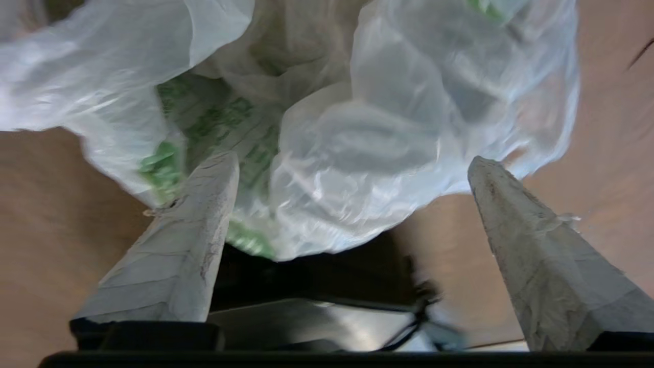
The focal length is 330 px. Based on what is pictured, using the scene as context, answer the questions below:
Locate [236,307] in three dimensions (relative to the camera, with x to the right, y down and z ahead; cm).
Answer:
(-10.1, 13.4, 35.8)

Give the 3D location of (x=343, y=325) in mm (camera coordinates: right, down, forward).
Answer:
(18, 167, 387)

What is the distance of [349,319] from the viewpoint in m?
0.382

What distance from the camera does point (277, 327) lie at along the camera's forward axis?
0.379 m

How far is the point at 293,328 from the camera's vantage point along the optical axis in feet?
1.254

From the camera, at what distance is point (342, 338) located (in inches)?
15.79

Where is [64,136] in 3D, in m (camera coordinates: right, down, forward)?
(-0.393, -0.072, 0.484)

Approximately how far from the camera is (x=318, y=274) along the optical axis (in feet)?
1.250

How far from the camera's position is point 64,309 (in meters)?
0.745

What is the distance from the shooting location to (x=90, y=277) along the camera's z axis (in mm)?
689

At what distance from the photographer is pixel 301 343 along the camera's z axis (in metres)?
0.400

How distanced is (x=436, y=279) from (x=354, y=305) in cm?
46.7

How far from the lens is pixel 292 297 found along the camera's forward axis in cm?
35.5
